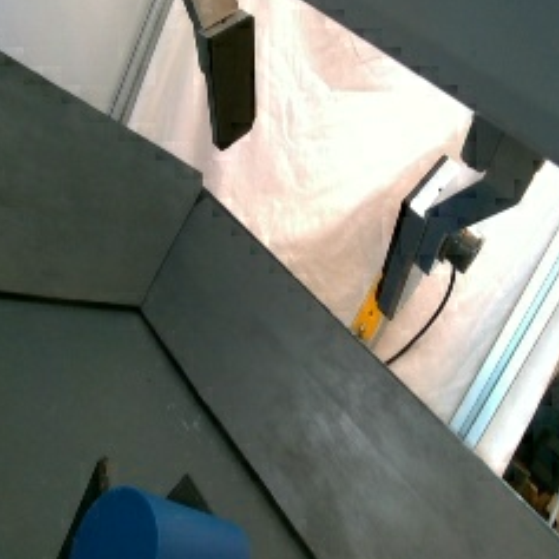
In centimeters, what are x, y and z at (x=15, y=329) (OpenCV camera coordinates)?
(-26.8, 3.8, 37.2)

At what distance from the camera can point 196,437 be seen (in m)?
0.42

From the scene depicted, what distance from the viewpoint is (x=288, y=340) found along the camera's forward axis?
1.691 ft

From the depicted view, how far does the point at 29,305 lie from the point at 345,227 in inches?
18.25

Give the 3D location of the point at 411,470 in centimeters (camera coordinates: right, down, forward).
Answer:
(15.3, 16.6, 42.7)

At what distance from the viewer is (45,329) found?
1.315 ft

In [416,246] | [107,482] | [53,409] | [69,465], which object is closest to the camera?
[416,246]

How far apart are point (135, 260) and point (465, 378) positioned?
19.69 inches

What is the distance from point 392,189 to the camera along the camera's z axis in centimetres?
61.4

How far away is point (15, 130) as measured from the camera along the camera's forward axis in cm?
41.3

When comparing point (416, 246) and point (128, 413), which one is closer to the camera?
point (416, 246)

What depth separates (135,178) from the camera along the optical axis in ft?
1.81

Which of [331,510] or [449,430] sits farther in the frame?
[449,430]

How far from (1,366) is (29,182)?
173mm

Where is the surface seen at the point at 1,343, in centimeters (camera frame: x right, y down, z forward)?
(-26.5, 4.5, 34.9)

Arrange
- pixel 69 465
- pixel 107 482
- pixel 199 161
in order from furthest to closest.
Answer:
pixel 199 161, pixel 69 465, pixel 107 482

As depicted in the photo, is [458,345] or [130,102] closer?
[458,345]

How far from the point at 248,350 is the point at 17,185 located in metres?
0.31

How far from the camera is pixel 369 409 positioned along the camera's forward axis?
465 mm

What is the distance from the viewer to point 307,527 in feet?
1.29

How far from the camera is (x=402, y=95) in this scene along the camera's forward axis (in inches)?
25.27

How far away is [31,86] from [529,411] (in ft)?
2.31

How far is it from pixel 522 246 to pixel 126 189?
573mm
